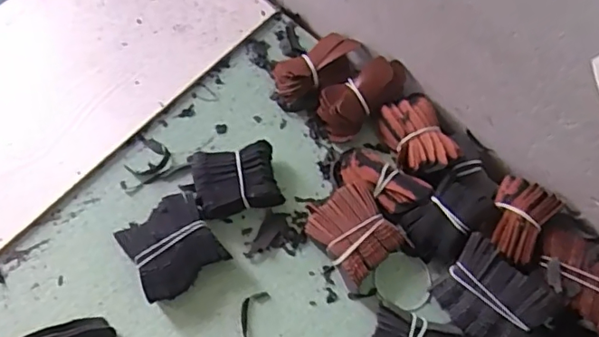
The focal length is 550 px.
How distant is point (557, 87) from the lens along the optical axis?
1.282 feet

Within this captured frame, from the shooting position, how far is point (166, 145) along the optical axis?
1.770 feet

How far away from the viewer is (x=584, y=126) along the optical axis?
1.305 ft

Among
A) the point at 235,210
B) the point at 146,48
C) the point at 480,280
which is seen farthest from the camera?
the point at 146,48

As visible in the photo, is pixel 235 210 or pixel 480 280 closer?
pixel 480 280

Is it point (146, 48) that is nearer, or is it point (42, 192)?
point (42, 192)

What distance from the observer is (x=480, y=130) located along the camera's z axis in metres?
0.494

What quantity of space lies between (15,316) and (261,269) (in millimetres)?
217

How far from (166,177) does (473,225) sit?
0.942 ft

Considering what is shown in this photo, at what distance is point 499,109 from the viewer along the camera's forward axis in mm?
458

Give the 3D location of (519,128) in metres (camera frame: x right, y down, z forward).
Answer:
(0.184, -0.034, 0.456)

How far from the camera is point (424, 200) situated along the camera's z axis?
48.5cm

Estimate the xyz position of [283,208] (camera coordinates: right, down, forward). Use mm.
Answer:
(-15, 38, 514)

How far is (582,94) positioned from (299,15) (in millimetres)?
311

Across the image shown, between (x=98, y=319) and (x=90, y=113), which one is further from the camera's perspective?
(x=90, y=113)

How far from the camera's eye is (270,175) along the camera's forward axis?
0.498 m

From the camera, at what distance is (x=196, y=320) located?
1.565ft

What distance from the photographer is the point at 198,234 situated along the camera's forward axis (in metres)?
0.477

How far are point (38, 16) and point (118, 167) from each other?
0.655ft

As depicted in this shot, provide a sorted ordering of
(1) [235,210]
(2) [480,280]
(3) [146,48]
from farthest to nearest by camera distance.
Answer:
(3) [146,48] → (1) [235,210] → (2) [480,280]

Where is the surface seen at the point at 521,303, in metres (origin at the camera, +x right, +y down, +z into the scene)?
(0.178, 0.108, 0.437)

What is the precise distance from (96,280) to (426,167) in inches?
12.33

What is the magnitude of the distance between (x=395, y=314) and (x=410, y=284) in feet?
0.151
